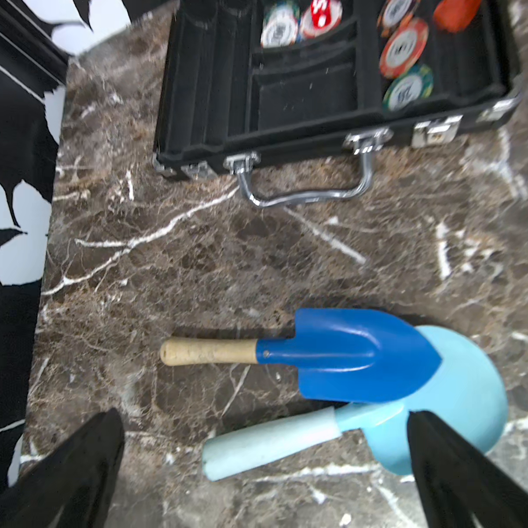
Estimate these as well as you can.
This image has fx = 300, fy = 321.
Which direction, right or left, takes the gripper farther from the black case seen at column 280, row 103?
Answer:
left
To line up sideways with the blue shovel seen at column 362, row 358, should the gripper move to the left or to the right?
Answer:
right
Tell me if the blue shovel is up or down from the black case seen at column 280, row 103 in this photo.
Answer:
down
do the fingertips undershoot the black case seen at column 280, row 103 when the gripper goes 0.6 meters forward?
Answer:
no
